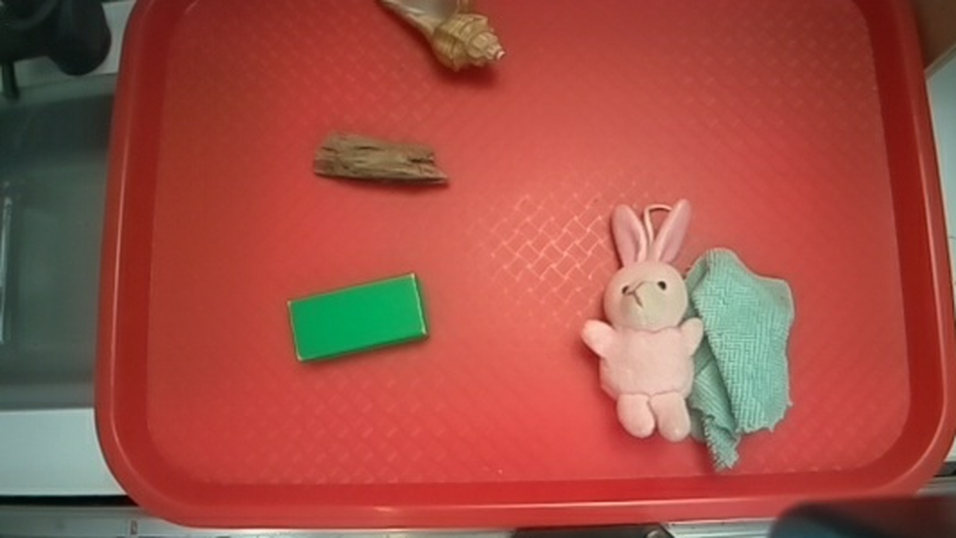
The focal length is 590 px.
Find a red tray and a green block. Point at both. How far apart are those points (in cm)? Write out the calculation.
Red tray: pixel (842, 130), depth ≈ 29.5 cm
Green block: pixel (357, 316), depth ≈ 27.2 cm
Offset in the image plane ≈ 25.7 cm
Depth offset = 29.5 − 27.2 = 2.3 cm
Total distance = √(offset in the image plane² + depth offset²) = √(25.7² + 2.3²) = 25.8 cm
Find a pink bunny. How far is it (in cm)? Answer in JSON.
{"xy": [643, 334], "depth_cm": 25.1}
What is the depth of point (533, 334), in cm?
28.3
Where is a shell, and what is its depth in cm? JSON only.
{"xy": [442, 26], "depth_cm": 27.1}
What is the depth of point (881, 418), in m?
0.28
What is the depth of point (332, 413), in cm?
27.8
